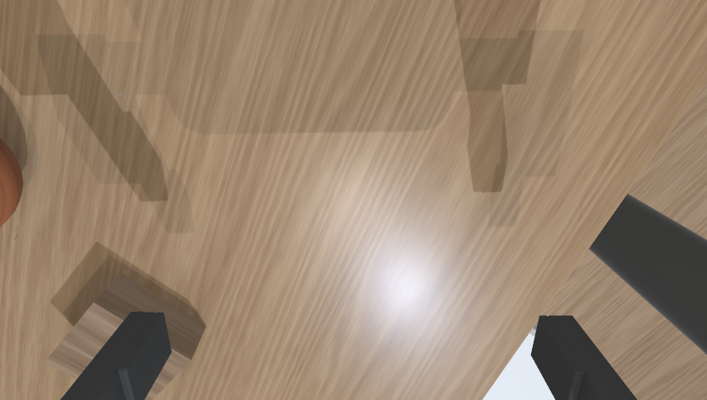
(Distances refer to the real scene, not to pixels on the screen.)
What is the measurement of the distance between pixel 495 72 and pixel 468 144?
0.024 meters

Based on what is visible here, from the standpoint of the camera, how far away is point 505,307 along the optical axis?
0.539 ft

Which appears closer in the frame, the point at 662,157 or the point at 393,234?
the point at 393,234

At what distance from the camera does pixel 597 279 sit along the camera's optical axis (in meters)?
0.899

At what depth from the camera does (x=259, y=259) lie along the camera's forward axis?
15.2 cm

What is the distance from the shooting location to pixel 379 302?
0.161 m

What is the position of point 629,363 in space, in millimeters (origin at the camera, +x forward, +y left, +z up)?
(1000, -676, -401)

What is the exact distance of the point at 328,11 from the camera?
0.393 feet

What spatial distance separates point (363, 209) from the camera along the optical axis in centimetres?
14.5

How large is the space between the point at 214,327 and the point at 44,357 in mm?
72

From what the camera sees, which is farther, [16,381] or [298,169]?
[16,381]

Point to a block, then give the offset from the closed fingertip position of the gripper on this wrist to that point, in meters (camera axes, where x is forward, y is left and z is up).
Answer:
(112,316), offset (0.024, 0.081, -0.002)

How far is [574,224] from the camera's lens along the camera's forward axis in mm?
150

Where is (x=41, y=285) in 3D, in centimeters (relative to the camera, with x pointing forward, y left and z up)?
(15.3, 11.7, -3.2)

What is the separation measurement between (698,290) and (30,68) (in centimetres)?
51.2

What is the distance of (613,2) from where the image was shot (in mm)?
121

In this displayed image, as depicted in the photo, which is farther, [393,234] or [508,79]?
[393,234]

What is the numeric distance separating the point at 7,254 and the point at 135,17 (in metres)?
0.100
